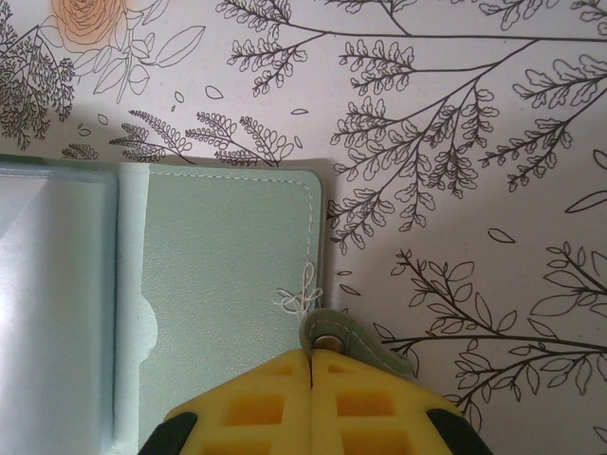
The card holder seen at (228,276): more than 0.06 meters from the lens or not?
A. Yes
B. No
Answer: A
Estimate the camera's range to point (202,195).
A. 0.163 meters
B. 0.251 meters
C. 0.106 meters
Answer: C
Find the depth of point (514,209).
A. 0.049 meters
B. 0.080 meters
Answer: B
Point (190,309) nearer to the lens than point (490,331)?
A. Yes
B. No
Answer: B
What's the depth of point (419,68) in this frame?
A. 0.028 meters
B. 0.016 meters
C. 0.050 meters
D. 0.087 meters
Answer: D
